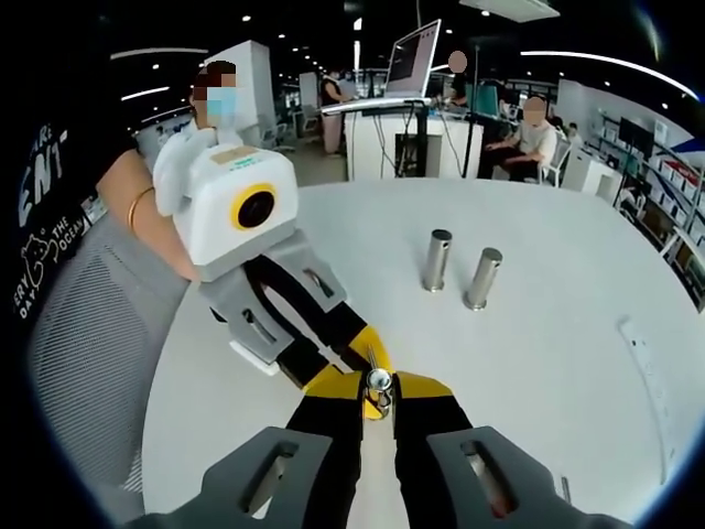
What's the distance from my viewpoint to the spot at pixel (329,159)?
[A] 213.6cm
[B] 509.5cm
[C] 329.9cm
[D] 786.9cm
[C]

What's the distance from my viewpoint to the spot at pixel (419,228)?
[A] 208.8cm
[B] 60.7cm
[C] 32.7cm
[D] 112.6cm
[C]

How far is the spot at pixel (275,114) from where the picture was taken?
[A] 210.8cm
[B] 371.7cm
[B]

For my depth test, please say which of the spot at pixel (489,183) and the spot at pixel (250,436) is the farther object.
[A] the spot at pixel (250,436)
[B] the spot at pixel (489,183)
[B]

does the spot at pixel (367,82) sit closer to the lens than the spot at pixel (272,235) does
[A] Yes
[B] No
[B]

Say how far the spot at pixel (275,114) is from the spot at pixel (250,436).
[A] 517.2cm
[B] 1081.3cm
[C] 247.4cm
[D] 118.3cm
[A]

